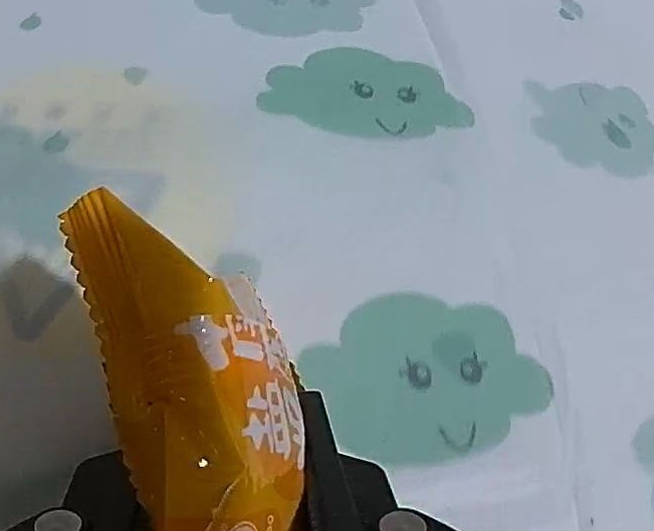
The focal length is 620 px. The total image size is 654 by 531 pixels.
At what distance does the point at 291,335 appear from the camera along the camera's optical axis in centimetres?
14.6

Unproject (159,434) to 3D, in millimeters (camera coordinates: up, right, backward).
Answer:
(-22, -21, -76)

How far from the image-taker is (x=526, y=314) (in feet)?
0.532

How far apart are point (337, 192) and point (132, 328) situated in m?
0.098

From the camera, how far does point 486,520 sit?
0.436 feet

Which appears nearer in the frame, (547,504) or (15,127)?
(547,504)

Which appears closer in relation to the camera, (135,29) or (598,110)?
(135,29)

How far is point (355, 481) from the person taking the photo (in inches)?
3.52

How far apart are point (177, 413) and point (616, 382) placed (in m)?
0.130

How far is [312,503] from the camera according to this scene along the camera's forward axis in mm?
82

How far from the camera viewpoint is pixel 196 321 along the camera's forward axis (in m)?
0.082

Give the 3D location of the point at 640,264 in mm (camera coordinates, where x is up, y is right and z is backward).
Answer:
(0, 101, -180)

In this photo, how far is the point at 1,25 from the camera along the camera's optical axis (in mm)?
180

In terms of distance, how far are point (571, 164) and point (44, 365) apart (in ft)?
0.558

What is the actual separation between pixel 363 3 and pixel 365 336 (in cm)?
13.2

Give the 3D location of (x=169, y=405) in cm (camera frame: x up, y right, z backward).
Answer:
(-1.8, -2.0, -7.7)

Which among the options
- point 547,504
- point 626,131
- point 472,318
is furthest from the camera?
point 626,131

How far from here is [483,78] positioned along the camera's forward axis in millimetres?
207

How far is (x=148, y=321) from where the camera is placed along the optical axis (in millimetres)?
81

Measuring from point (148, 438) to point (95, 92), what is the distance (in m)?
0.130

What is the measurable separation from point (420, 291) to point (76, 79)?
0.120 meters

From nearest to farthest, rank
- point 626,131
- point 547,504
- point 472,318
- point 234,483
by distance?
1. point 234,483
2. point 547,504
3. point 472,318
4. point 626,131

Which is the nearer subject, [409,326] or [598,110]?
[409,326]
